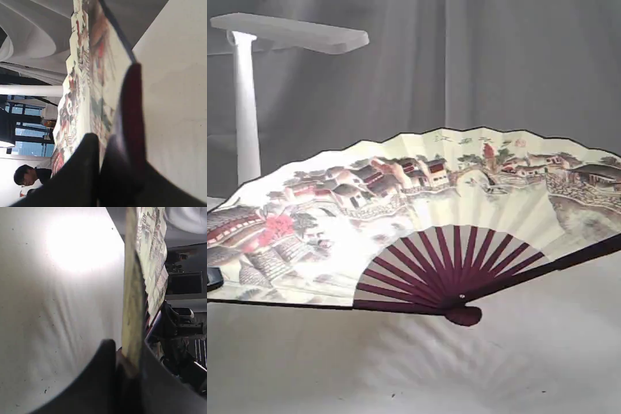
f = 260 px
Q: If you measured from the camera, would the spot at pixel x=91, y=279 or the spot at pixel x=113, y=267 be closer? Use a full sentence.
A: Weighing the spot at pixel x=91, y=279 against the spot at pixel x=113, y=267 for camera distance, the nearer is the spot at pixel x=91, y=279.
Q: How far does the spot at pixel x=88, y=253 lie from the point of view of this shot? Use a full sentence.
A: The image puts the spot at pixel x=88, y=253 at a depth of 47.4cm.
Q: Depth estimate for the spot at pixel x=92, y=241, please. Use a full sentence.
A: From where the picture was taken, the spot at pixel x=92, y=241 is about 50.2cm away.
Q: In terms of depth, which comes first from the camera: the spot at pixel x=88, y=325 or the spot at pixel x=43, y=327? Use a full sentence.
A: The nearer to the camera, of the spot at pixel x=88, y=325 and the spot at pixel x=43, y=327, is the spot at pixel x=43, y=327.
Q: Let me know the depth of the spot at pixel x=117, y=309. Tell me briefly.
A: The depth at the spot at pixel x=117, y=309 is 70.9cm.
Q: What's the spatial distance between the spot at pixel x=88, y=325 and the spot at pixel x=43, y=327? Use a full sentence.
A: The spot at pixel x=88, y=325 and the spot at pixel x=43, y=327 sit about 16.7cm from each other.
